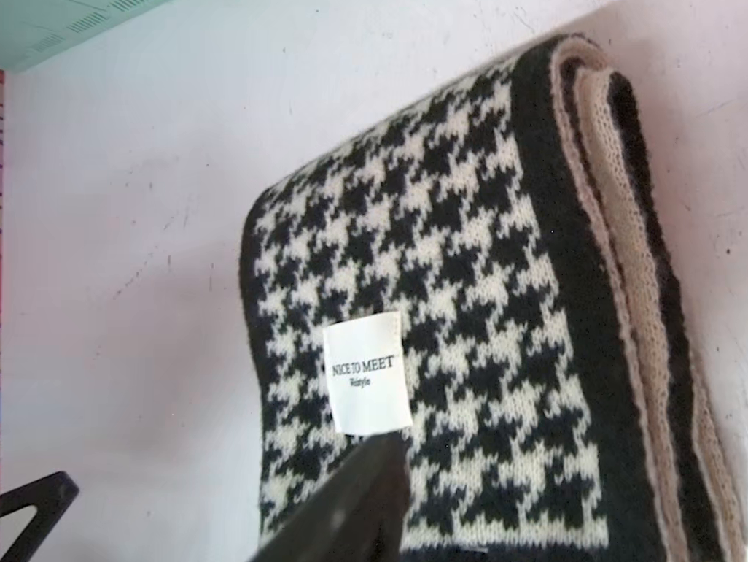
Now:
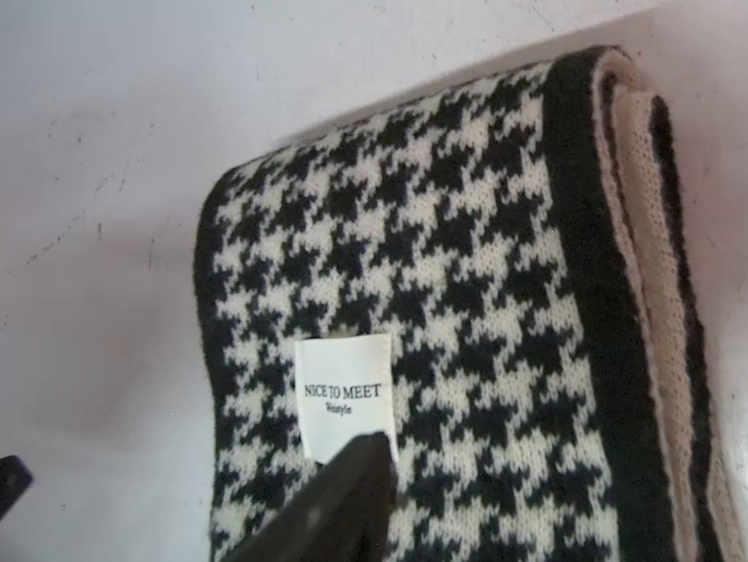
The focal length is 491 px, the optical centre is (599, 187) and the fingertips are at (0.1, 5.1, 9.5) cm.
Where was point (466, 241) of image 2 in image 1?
[455, 218]
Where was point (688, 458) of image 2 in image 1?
[666, 399]
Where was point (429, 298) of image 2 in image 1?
[429, 274]
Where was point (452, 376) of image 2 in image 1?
[452, 342]
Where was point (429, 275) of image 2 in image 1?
[428, 253]
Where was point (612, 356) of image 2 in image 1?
[584, 305]
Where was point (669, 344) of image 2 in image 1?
[643, 296]
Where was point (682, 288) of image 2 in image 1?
[653, 245]
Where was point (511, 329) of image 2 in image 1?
[498, 292]
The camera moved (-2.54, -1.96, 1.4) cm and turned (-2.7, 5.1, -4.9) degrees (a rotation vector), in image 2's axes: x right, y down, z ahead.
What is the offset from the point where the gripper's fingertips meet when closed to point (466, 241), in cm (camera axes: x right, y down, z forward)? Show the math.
In image 1: (455, 218)
Lens distortion: small
Without the rotation = (455, 218) rotated by (2.7, -5.1, 4.9) degrees = (405, 181)
Shift in x = 405 − 466 = -61 px
Pixels from centre = 405 − 599 = -194 px
Depth = (focal length × move right − pixels from centre × move ahead) ÷ shift = (491 × (-2.54) − (-194) × 1.4) ÷ (-61) = (-1247.14 − (-271.6)) ÷ (-61) = -975.54 ÷ (-61) = 16.0 cm
Right of the camera ≈ -4.3 cm
Down from the camera ≈ 1.6 cm
From the fingertips = (right, down, depth) − fingertips = (-4.3, 1.6, 16.0) − (0.1, 5.1, 9.5) = (-4.4, -3.5, 6.5) cm
Would closing now pinch that exact spot? no
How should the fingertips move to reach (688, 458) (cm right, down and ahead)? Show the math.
In image 1: (666, 399)
Lens distortion: small
Without the rotation = (666, 399) rotated by (2.7, -5.1, 4.9) degrees = (604, 374)
Shift in x = 604 − 688 = -84 px
Pixels from centre = 604 − 599 = 5 px
Depth = (focal length × move right − pixels from centre × move ahead) ÷ shift = (491 × (-2.54) − 5 × 1.4) ÷ (-84) = (-1247.14 − 7) ÷ (-84) = -1254.14 ÷ (-84) = 14.9 cm
Right of the camera ≈ 2.8 cm
Down from the camera ≈ 7.6 cm
From the fingertips = (right, down, depth) − fingertips = (2.8, 7.6, 14.9) − (0.1, 5.1, 9.5) = (2.7, 2.5, 5.4) cm
Would closing now pinch that exact spot? no
